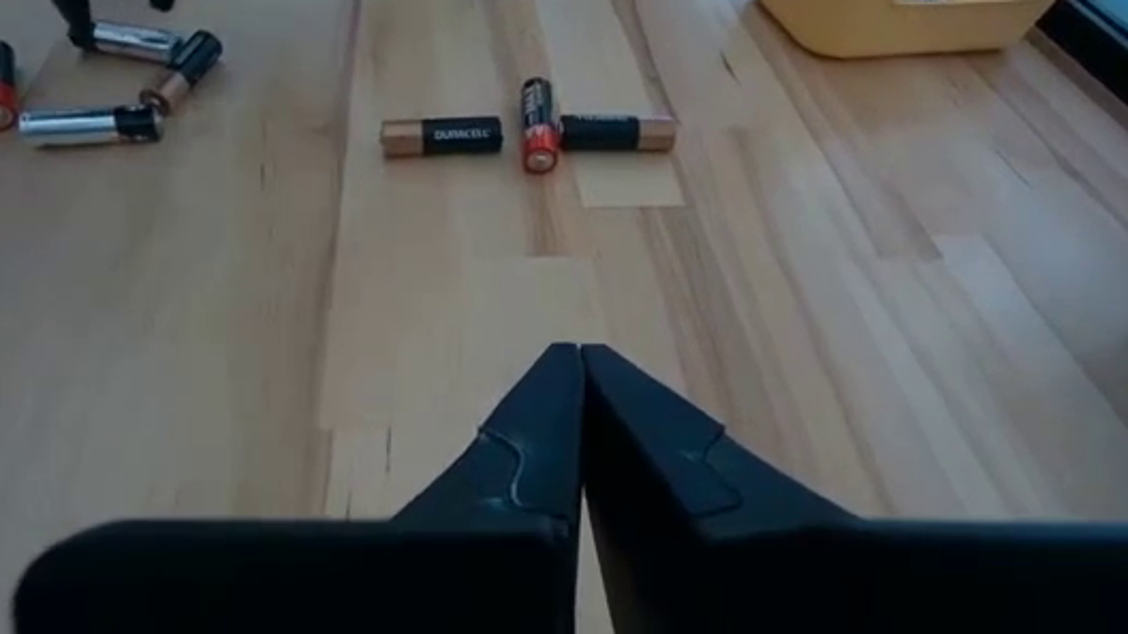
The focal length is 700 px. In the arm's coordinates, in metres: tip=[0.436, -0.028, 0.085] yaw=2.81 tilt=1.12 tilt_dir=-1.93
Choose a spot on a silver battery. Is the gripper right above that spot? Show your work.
Silver battery: at (122, 39)
Spot straight below the gripper: (527, 580)
Gap right in the image ≈ -0.180 m
Gap up in the image ≈ 0.224 m
Image right, in the arm's axes = (cos(yaw), sin(yaw)) = (cos(2.81), sin(2.81)) = (-0.946, 0.326)
Image up, in the arm's axes = (-sin(yaw), cos(yaw)) = (-0.326, -0.946)
Move = gap right × image right + gap up × image up = -0.180 × (-0.946, 0.326) + 0.224 × (-0.326, -0.946) = (0.097, -0.271) m
New position = tip + move = (0.436, -0.028) + (0.097, -0.271) = (0.533, -0.299) m
Distance to move = √(0.097² + (-0.271)²) = 0.288 m
Lined up (within 0.02 m)? 0.288 ≥ 0.02, so no
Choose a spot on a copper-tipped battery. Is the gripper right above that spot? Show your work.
Copper-tipped battery: at (592, 131)
Spot straight below the gripper: (527, 580)
Gap right in the image ≈ 0.030 m
Gap up in the image ≈ 0.173 m
Image right, in the arm's axes = (cos(yaw), sin(yaw)) = (cos(2.81), sin(2.81)) = (-0.946, 0.326)
Image up, in the arm's axes = (-sin(yaw), cos(yaw)) = (-0.326, -0.946)
Move = gap right × image right + gap up × image up = 0.030 × (-0.946, 0.326) + 0.173 × (-0.326, -0.946) = (-0.085, -0.154) m
New position = tip + move = (0.436, -0.028) + (-0.085, -0.154) = (0.351, -0.182) m
Distance to move = √((-0.085)² + (-0.154)²) = 0.176 m
Lined up (within 0.02 m)? 0.176 ≥ 0.02, so no
